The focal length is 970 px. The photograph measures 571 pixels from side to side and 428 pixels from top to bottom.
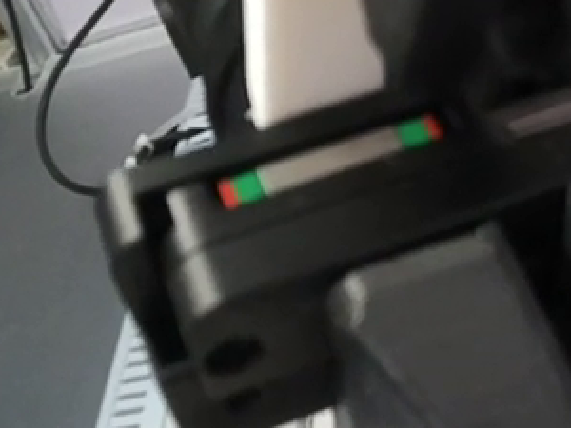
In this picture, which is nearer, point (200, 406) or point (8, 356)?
point (200, 406)

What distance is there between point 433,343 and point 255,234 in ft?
0.081

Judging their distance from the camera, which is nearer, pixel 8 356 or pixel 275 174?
pixel 275 174

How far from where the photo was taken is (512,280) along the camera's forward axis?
4.34 inches

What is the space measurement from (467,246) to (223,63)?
0.236 ft

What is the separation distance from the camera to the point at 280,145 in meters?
0.126

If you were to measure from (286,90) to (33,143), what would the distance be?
2.127ft

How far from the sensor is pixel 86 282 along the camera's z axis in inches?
23.20

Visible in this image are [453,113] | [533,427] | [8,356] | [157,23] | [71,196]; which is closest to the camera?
[533,427]

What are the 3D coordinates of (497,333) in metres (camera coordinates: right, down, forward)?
(0.024, 0.014, 0.108)

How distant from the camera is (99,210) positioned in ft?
0.418

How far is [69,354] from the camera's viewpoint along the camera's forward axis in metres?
0.545

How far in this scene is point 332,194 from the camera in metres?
0.118

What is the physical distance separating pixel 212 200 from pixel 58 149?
632 mm

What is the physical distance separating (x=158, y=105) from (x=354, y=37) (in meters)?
0.613

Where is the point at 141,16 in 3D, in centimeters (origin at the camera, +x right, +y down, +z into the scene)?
(-12.6, -17.1, 83.4)

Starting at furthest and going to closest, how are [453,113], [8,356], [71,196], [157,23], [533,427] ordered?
[157,23] → [71,196] → [8,356] → [453,113] → [533,427]

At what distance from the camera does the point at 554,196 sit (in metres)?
0.116

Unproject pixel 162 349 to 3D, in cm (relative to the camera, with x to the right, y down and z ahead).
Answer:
(-1.6, 1.8, 12.9)

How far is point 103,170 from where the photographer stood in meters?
0.683

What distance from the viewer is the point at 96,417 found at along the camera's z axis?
0.501 meters

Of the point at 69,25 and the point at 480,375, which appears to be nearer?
the point at 480,375
